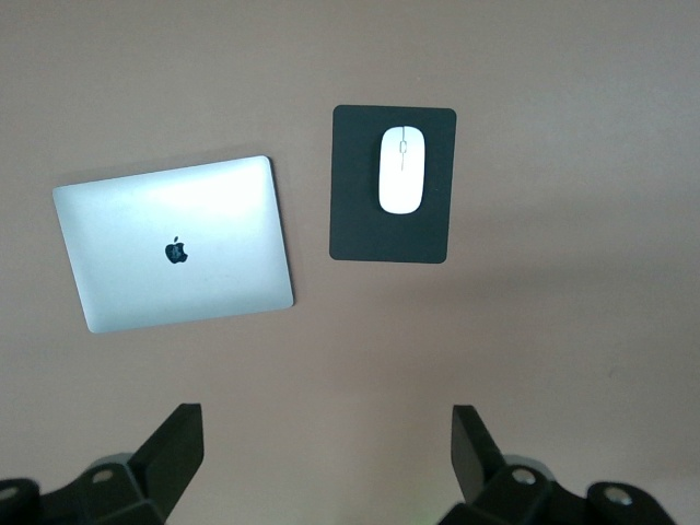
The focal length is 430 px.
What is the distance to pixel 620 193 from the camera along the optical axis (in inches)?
22.82

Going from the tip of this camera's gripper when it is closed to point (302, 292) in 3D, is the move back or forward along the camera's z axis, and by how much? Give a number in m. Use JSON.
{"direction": "forward", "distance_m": 0.444}

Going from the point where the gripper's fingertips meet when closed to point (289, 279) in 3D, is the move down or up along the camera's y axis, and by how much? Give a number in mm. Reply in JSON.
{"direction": "up", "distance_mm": 45}

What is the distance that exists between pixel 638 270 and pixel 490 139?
285 mm

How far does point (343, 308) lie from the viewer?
0.61 meters

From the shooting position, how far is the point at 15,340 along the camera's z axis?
62.5 centimetres

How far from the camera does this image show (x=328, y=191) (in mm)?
583

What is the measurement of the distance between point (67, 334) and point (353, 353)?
42.5cm

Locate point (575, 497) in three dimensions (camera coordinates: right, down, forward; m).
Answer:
(0.056, 0.058, 0.105)

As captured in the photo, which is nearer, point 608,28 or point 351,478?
point 608,28

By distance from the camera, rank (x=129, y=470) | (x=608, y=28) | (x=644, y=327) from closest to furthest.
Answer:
1. (x=129, y=470)
2. (x=608, y=28)
3. (x=644, y=327)

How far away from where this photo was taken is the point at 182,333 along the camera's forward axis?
0.62 m

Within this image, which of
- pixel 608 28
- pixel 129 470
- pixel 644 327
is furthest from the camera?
pixel 644 327

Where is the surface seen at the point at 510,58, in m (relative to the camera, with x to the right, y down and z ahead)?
(0.205, -0.273, 0.550)

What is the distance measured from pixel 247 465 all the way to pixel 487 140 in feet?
1.96

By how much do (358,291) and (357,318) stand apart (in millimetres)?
41

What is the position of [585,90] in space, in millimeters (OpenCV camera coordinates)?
(307, -234, 556)

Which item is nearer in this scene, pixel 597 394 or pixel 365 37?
pixel 365 37

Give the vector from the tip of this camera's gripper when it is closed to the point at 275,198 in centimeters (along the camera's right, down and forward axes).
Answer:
(-9.6, -15.5, 41.1)

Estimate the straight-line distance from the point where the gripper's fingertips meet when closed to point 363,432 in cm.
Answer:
51.9

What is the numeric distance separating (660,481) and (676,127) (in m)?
0.53

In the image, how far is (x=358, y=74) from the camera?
1.823 feet

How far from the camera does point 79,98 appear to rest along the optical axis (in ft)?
1.85

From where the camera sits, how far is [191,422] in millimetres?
142

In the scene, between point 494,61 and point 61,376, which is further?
point 61,376

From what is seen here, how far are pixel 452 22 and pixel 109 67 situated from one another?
0.45 metres

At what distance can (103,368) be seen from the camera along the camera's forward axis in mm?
631
